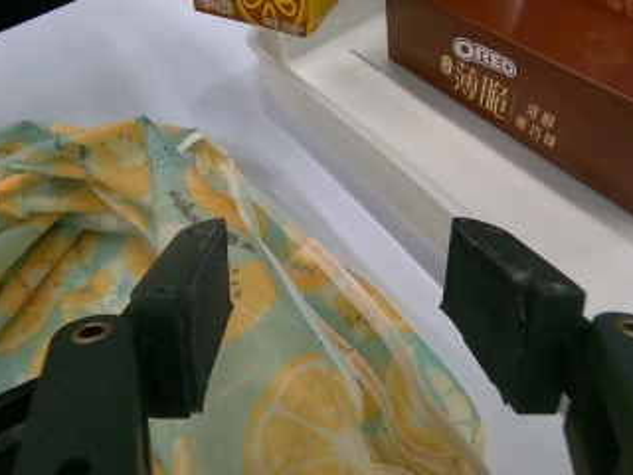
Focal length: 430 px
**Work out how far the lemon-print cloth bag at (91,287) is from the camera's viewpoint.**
22.5 centimetres.

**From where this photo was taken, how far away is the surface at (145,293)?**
6.7 centimetres.

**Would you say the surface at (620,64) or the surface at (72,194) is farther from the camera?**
The surface at (72,194).

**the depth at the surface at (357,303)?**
17.0 centimetres.

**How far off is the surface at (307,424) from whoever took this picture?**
10.4 centimetres.

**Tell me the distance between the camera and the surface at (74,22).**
40.3 centimetres.

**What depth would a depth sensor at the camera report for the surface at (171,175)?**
14.8 centimetres.

